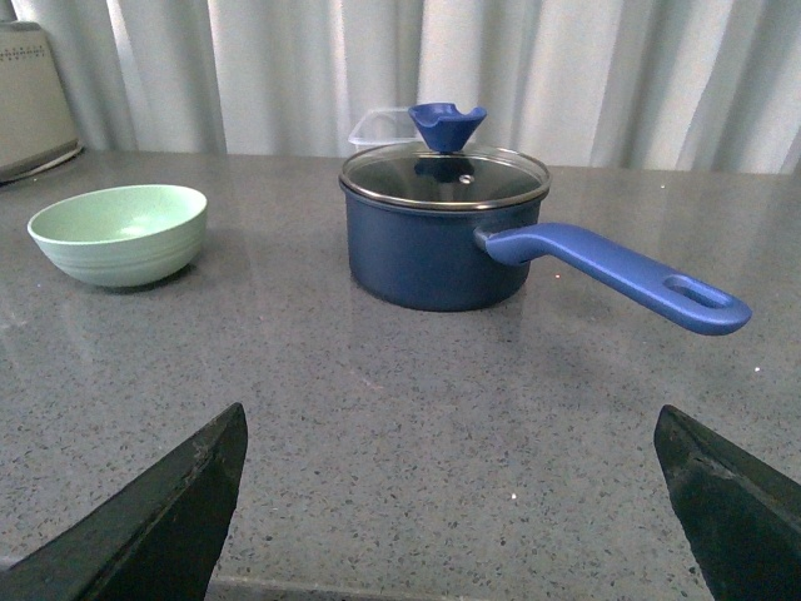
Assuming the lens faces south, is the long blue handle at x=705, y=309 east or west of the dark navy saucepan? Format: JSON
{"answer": "west"}
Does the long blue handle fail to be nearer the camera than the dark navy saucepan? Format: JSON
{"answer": "no"}
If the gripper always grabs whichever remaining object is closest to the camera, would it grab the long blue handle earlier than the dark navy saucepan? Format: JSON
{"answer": "yes"}
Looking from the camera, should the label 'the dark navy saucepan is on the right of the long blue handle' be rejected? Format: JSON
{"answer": "yes"}
